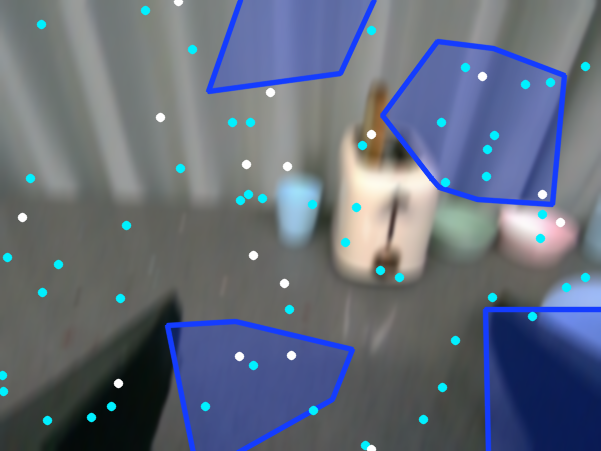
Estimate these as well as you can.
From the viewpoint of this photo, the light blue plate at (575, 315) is forty-five centimetres away.
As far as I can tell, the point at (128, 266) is fifty-six centimetres from the camera.
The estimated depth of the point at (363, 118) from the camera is fifty-eight centimetres.
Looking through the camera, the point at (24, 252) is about fifty-eight centimetres away.
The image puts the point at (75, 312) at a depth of forty-eight centimetres.
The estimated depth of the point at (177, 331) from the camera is ten centimetres.
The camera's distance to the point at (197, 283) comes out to fifty-three centimetres.
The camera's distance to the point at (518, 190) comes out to sixty-nine centimetres.
